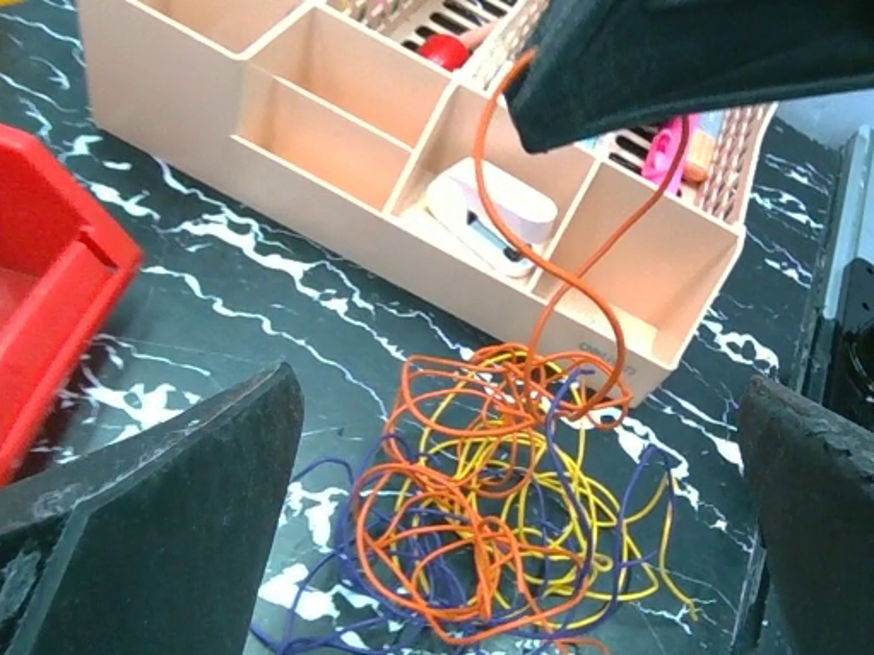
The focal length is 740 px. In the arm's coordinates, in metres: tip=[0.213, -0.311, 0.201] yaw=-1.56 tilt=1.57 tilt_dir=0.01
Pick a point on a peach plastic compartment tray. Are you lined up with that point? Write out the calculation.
Peach plastic compartment tray: at (264, 82)
Spot straight below the gripper: (348, 636)
Gap right in the image ≈ -0.086 m
Gap up in the image ≈ 0.222 m
Image right, in the arm's axes = (cos(yaw), sin(yaw)) = (cos(-1.56), sin(-1.56)) = (0.011, -1.000)
Image up, in the arm's axes = (-sin(yaw), cos(yaw)) = (1.000, 0.011)
Move = gap right × image right + gap up × image up = -0.086 × (0.011, -1.000) + 0.222 × (1.000, 0.011) = (0.221, 0.088) m
Goal = tip + move = (0.213, -0.311) + (0.221, 0.088) = (0.434, -0.223) m
Distance to move = √(0.221² + 0.088²) = 0.238 m
Lined up (within 0.02 m)? 0.238 ≥ 0.02, so no
